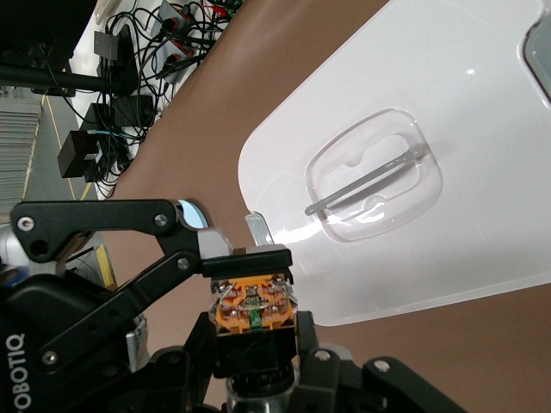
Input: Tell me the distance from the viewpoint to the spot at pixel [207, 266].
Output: Approx. 14.1 cm
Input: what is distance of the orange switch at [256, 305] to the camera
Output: Approx. 13.9 cm
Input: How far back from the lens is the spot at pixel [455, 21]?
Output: Approx. 23.3 cm
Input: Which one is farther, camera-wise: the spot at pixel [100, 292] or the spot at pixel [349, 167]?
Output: The spot at pixel [349, 167]
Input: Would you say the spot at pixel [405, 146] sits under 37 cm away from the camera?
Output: Yes
